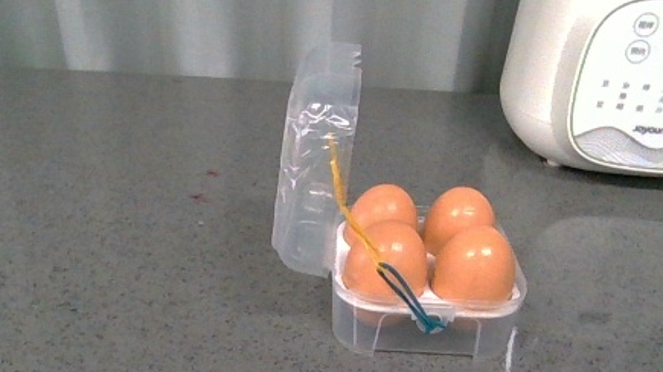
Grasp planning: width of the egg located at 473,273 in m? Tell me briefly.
I'd estimate 0.039 m.

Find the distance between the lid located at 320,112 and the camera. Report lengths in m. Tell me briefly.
Around 0.260 m.

